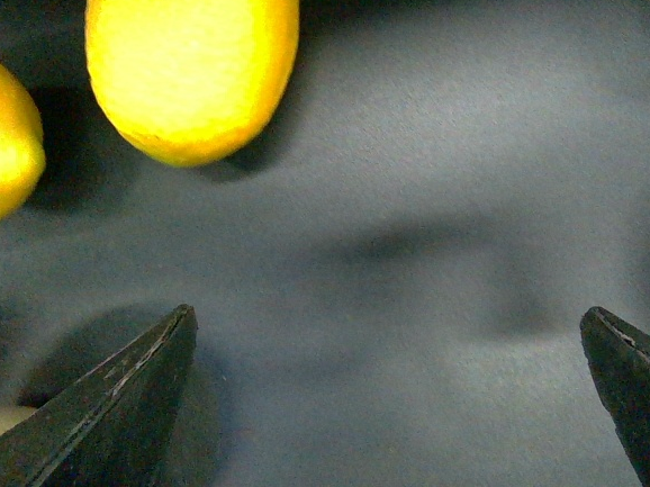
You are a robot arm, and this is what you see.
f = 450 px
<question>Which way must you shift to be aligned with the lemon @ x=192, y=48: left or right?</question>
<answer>left</answer>
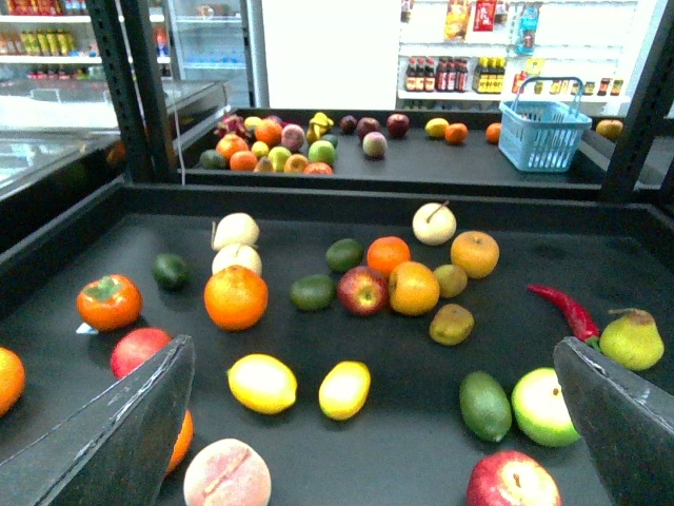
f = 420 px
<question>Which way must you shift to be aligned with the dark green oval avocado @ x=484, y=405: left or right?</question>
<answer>right</answer>
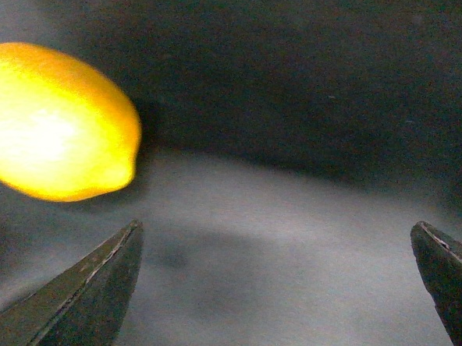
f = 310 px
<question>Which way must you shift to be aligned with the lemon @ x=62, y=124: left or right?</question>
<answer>left</answer>
